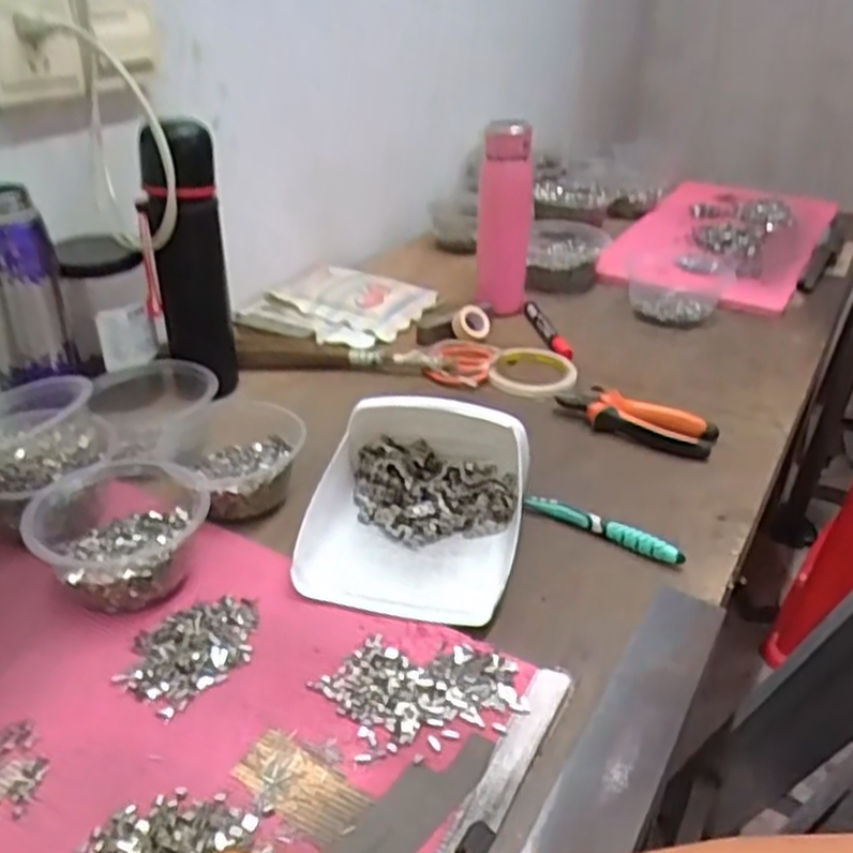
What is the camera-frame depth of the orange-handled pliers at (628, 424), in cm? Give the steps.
Edge pixels: (557, 396), (714, 443)
Real size across the view ≈ 15.9 cm
Size in the image = sqrt((714 - 557)^2 + (443 - 396)^2) = 164 px
Focal length ≈ 800 px
Distance = focal length * real size / size in the image = 800 * 15.9 / 164 = 77.6 cm
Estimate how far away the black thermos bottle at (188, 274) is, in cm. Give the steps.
Edge pixels: (186, 117), (218, 396)
Real size across the view ≈ 26.2 cm
Size in the image = sqrt((218 - 186)^2 + (396 - 117)^2) = 281 px
Distance = focal length * real size / size in the image = 800 * 26.2 / 281 = 74.6 cm
